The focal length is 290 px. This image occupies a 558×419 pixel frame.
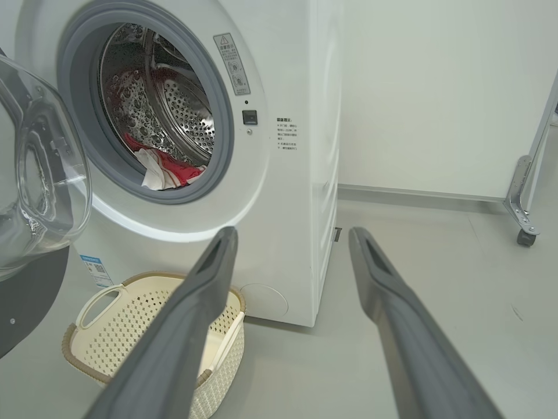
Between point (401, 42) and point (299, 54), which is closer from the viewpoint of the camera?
point (299, 54)

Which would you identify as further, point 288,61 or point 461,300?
point 461,300

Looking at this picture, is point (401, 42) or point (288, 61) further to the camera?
point (401, 42)

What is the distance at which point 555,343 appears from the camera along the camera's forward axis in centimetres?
50.0

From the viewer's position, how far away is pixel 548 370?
18.09 inches

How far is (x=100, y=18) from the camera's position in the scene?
359mm

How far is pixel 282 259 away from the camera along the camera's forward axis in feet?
1.595

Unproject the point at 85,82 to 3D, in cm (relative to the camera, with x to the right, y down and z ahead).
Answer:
(-30.9, -20.1, 45.1)

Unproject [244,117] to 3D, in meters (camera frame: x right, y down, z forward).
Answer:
(-0.046, -0.123, 0.385)

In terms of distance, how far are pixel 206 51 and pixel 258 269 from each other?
34.3 cm

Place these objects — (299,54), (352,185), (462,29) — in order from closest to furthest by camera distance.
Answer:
1. (299,54)
2. (462,29)
3. (352,185)

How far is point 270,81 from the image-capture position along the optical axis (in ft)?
1.132

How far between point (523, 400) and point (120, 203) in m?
0.753

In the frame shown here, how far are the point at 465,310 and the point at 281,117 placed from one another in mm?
548

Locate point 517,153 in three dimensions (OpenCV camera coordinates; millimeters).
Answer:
(681, -159, 801)

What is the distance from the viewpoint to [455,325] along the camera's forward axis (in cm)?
55.8

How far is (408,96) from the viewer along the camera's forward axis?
0.814 metres

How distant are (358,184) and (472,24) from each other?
20.53 inches

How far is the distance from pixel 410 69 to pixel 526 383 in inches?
29.48

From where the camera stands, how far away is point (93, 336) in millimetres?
479

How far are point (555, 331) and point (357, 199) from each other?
0.618 metres

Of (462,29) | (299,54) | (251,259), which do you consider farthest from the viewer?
(462,29)

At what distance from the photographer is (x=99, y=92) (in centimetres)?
48.4
